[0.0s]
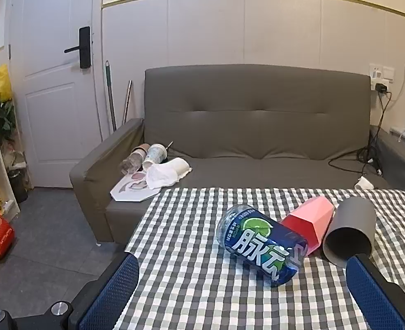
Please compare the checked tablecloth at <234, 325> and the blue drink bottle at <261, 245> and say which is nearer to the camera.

That would be the checked tablecloth.

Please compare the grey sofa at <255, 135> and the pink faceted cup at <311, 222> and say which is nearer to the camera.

Looks like the pink faceted cup.

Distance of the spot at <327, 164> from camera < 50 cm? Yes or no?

no

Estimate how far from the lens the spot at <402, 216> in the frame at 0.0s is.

The depth is 37.3 cm.

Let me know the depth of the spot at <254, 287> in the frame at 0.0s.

That's 28.5 cm.

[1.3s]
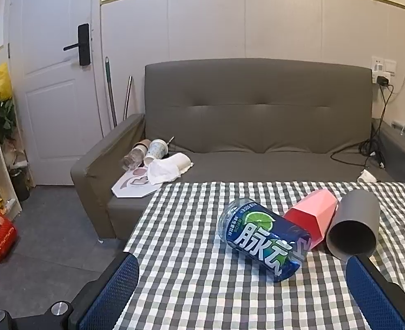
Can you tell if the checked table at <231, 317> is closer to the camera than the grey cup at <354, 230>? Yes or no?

yes

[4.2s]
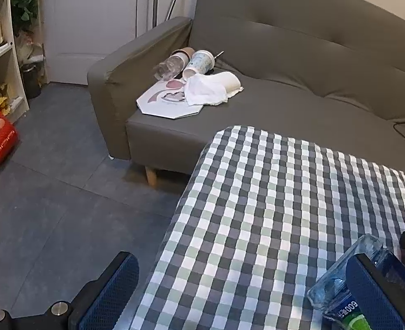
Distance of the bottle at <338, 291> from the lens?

The bottle at <338, 291> sits about 14.6 cm away.

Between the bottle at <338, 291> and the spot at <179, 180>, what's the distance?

It's about 82.6 cm.

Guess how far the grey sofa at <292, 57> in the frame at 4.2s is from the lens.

It's 89.8 cm away.

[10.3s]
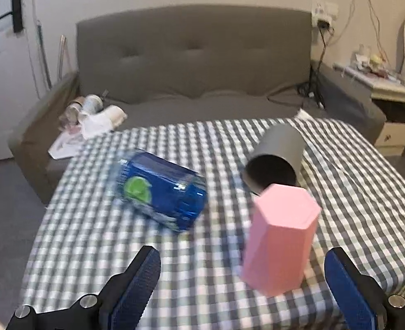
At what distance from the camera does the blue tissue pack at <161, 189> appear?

Looks like 26.8 cm.

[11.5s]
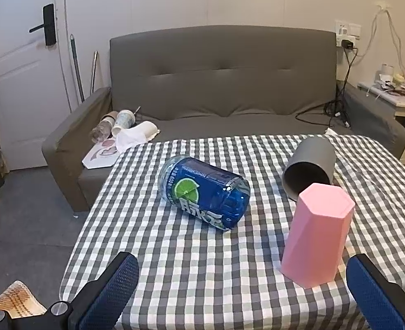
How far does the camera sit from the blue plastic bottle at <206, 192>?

29.7 cm, roughly.

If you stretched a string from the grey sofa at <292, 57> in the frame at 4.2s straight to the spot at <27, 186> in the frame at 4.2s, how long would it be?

Just about 122.5 cm.

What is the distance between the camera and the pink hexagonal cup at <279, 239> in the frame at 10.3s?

Its depth is about 17.7 cm.

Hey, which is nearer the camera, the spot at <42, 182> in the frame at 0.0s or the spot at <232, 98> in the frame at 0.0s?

The spot at <232, 98> in the frame at 0.0s is closest.

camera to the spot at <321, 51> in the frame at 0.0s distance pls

Roughly 111.7 cm from the viewpoint.

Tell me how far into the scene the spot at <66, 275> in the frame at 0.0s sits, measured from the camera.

The depth is 94.9 cm.

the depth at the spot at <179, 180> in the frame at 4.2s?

Approximately 95.0 cm.

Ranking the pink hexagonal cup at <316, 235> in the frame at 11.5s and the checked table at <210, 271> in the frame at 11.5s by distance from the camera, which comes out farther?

Looks like the checked table.

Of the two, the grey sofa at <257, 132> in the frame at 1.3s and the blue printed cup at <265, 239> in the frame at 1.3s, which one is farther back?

The grey sofa sits farther back.

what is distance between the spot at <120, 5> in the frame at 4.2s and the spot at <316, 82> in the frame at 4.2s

Roughly 105.3 cm.

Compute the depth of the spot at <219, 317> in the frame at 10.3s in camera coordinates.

Roughly 20.4 cm.

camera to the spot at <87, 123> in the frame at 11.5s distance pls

That's 103.8 cm.

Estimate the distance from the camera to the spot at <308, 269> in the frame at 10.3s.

Approximately 23.5 cm.

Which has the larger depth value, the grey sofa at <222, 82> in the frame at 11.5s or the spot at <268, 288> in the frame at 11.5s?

I think the grey sofa at <222, 82> in the frame at 11.5s.

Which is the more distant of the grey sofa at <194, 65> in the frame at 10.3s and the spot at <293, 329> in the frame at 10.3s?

I'd go with the grey sofa at <194, 65> in the frame at 10.3s.

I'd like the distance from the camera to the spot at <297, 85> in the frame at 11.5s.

The camera is 116.6 cm from the spot at <297, 85> in the frame at 11.5s.

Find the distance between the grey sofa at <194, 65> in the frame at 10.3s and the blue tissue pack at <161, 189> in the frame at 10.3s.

It's about 99.6 cm.

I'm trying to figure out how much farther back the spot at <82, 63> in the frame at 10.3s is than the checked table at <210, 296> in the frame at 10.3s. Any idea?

86.9 cm.

